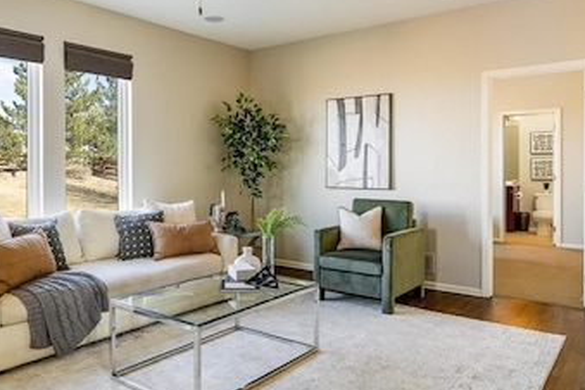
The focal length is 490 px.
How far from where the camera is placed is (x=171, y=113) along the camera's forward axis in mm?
5286

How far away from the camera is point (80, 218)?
403 centimetres

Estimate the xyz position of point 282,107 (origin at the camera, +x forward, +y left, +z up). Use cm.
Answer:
(603, 14, 110)

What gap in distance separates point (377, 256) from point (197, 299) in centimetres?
193

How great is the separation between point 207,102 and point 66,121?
5.93 feet

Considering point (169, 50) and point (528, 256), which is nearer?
point (169, 50)

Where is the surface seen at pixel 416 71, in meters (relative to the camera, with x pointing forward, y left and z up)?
(5.03, -1.26, 1.27)

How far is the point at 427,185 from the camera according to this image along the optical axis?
505 centimetres

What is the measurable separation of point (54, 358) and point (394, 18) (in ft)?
14.0

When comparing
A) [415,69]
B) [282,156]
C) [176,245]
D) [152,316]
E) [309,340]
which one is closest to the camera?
[152,316]

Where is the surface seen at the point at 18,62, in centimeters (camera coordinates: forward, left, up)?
(399, 235, 113)

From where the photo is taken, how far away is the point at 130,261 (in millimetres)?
4013

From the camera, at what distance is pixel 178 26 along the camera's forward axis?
5.18 m

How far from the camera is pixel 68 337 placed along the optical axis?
3.09 m

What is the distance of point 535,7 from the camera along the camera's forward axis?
14.3 ft

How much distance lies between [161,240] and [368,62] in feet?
9.56

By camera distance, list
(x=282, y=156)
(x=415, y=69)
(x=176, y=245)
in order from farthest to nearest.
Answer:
1. (x=282, y=156)
2. (x=415, y=69)
3. (x=176, y=245)

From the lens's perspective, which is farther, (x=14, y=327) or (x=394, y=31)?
(x=394, y=31)

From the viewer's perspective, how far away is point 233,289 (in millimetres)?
3251

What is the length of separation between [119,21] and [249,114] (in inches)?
69.3

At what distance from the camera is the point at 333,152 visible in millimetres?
5610

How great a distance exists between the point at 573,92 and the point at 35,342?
7.59 m

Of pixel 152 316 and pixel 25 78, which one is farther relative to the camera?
pixel 25 78
